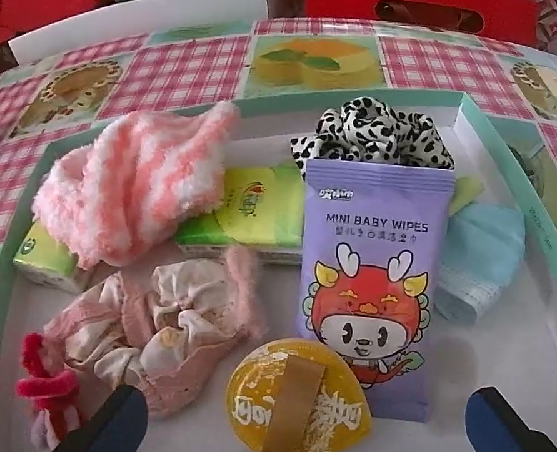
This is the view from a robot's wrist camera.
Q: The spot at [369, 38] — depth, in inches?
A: 13.1 in
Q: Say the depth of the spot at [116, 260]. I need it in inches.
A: 6.5 in
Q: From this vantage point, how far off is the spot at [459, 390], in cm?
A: 13.8 cm
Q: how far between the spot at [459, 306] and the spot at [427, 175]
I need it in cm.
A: 5.5 cm
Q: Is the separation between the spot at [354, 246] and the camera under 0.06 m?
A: no
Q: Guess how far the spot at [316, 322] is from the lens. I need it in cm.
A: 13.5 cm
